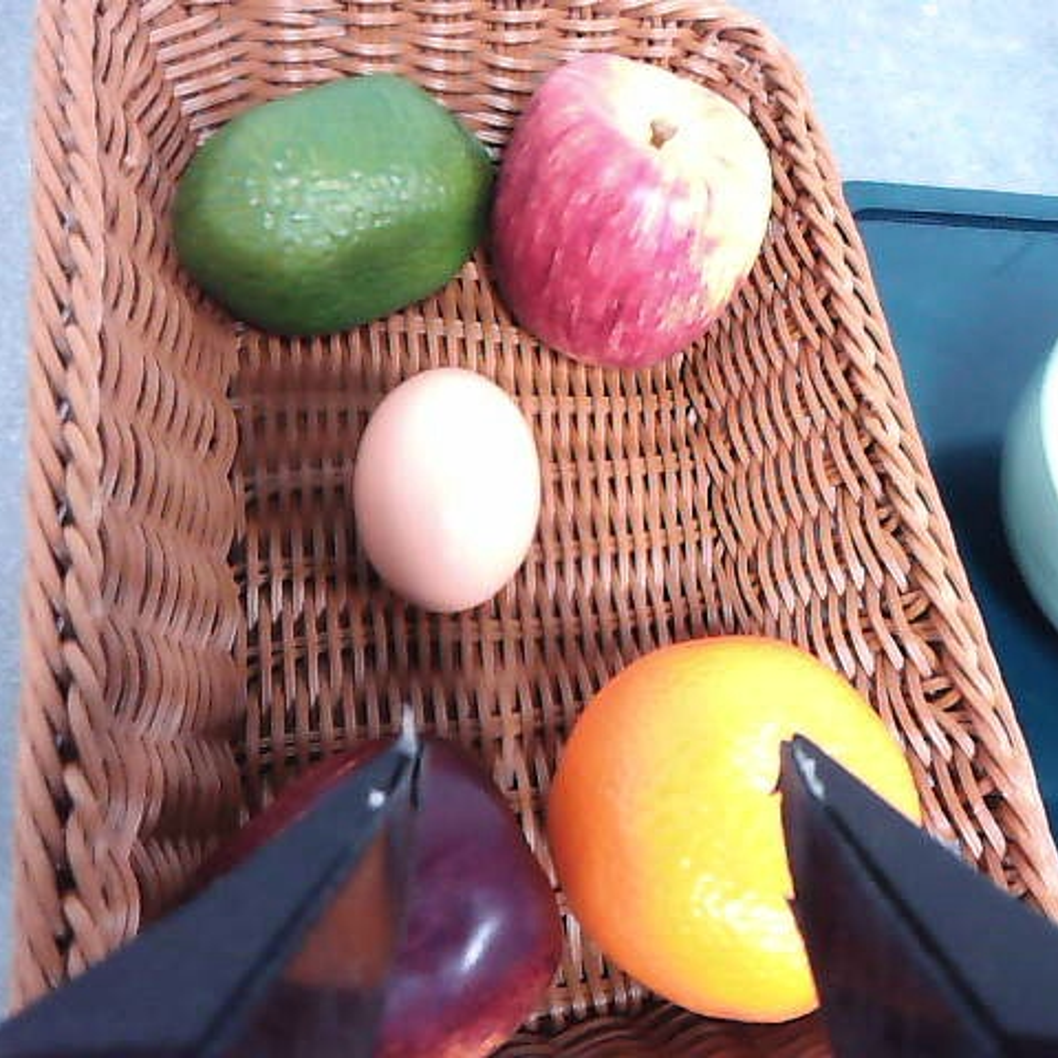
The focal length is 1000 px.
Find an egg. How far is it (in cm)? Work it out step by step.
Pixel: (446, 488)
Opposite edges: (447, 369), (447, 613)
Apparent span = 613 - 369 = 244 px
Real span ≈ 5.8 cm
Distance = focal length × real span / apparent span = 1000 × 5.8 / 244 = 23.8 cm
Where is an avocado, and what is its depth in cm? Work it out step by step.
Pixel: (331, 203)
Opposite edges: (181, 263), (486, 149)
Apparent span = √((486 - 181)² + (263 - 149)²) = 326 px
Real span ≈ 8.1 cm
Distance = focal length × real span / apparent span = 1000 × 8.1 / 326 = 24.8 cm
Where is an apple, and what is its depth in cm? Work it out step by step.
Pixel: (629, 210)
Opposite edges: (569, 353), (682, 78)
Apparent span = √((682 - 569)² + (353 - 78)²) = 297 px
Real span ≈ 7.6 cm
Distance = focal length × real span / apparent span = 1000 × 7.6 / 297 = 25.6 cm
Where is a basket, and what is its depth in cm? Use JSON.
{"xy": [111, 554], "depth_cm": 18.6}
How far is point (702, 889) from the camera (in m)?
0.19
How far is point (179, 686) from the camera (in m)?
0.20
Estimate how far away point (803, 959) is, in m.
0.19
